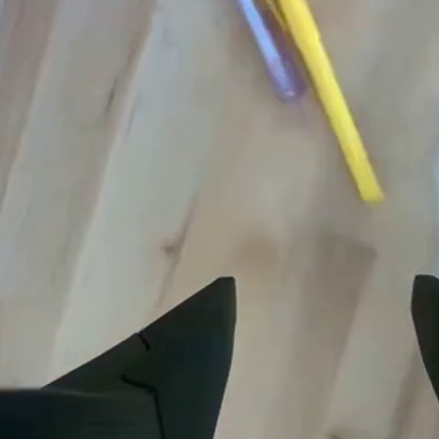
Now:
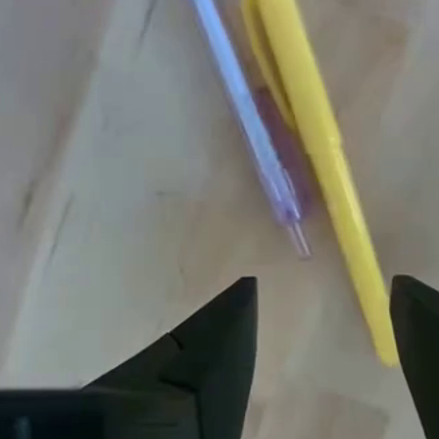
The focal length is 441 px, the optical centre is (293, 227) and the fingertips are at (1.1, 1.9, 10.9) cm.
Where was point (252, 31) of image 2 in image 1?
out of view
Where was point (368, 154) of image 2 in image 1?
[341, 48]
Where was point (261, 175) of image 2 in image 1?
[268, 63]
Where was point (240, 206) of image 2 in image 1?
[254, 93]
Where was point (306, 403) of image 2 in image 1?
[310, 243]
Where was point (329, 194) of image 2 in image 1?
[314, 72]
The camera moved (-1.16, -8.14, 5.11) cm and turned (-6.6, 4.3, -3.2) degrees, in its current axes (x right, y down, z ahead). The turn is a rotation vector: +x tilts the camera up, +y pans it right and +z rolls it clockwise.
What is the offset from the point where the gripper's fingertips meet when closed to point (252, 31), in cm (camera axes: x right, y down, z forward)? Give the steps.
In image 1: out of view, so can't triangulate
Depth ≈ 12.9 cm
Right of the camera = (x − centre x) × depth / focal length = (252 − 293) × 12.9 / 441 = -1.2 cm
Down from the camera = (y − centre y) × depth / focal length = (31 − 227) × 12.9 / 441 = -5.7 cm
From the fingertips = (right, down, depth) − fingertips = (-1.2, -5.7, 12.9) − (1.1, 1.9, 10.9) = (-2.3, -7.6, 2.0) cm
Would the fingertips close on that exact spot? no
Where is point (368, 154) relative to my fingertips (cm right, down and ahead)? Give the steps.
In image 1: (341, 48)
Lens distortion: small
With the camera's turn undone = (341, 48) rotated by (6.6, -4.3, 3.2) degrees = (321, -11)
Disparity in y = -11 − 154 = -165 px
Pixels from centre = -11 − 227 = -238 px
Depth = (focal length × move down − pixels from centre × move ahead) / disparity = (441 × (-8.14) − (-238) × 5.11) / (-165) = (-3589.74 − (-1216.18)) / (-165) = -2373.56 / (-165) = 14.4 cm
Right of the camera = (x − centre x) × depth / focal length = (368 − 293) × 14.4 / 441 = 2.4 cm
Down from the camera = (y − centre y) × depth / focal length = (154 − 227) × 14.4 / 441 = -2.4 cm
From the fingertips = (right, down, depth) − fingertips = (2.4, -2.4, 14.4) − (1.1, 1.9, 10.9) = (1.3, -4.3, 3.5) cm
Would the fingertips close on that exact spot? no
